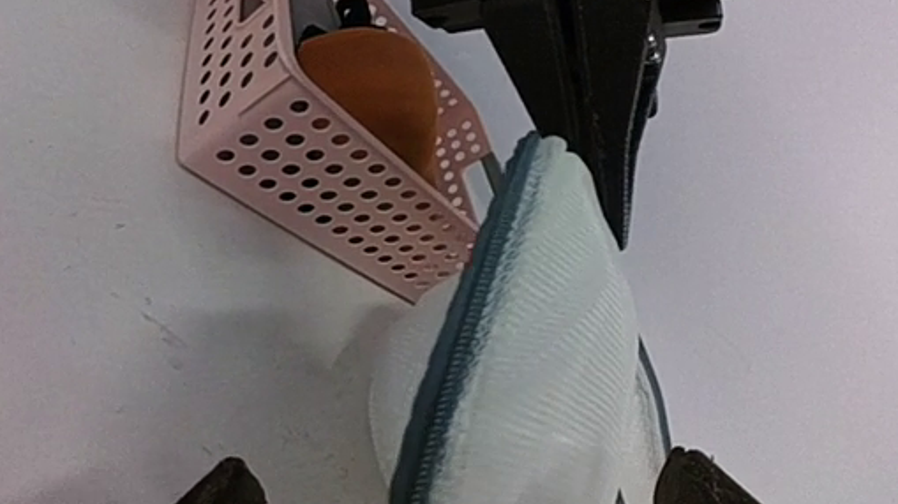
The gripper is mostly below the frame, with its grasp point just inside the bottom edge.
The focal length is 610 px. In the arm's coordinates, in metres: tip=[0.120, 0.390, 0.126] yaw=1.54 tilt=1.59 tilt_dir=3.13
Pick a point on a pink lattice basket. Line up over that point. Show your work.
Pink lattice basket: at (263, 133)
Where the gripper would land: (464, 488)
Offset right in the picture ≈ -0.049 m
Offset up in the picture ≈ 0.185 m
Picture right, in the arm's axes = (cos(yaw), sin(yaw)) = (cos(1.54), sin(1.54)) = (0.031, 1.000)
Picture up, in the arm's axes = (-sin(yaw), cos(yaw)) = (-1.000, 0.031)
Move = offset right × picture right + offset up × picture up = -0.049 × (0.031, 1.000) + 0.185 × (-1.000, 0.031) = (-0.187, -0.043) m
Target = tip + move = (0.120, 0.390) + (-0.187, -0.043) = (-0.067, 0.347) m
Distance to move = √((-0.187)² + (-0.043)²) = 0.192 m
Lined up before moving (within 0.02 m)? 0.192 ≥ 0.02, so no
